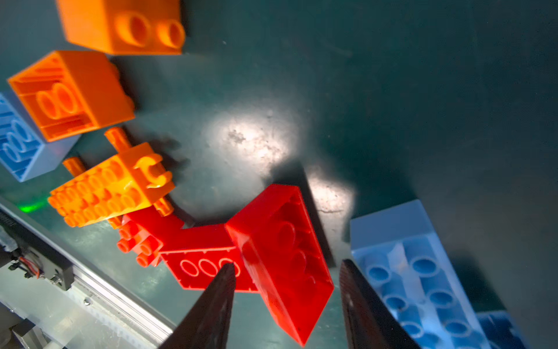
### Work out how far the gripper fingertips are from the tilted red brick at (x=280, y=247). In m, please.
0.017

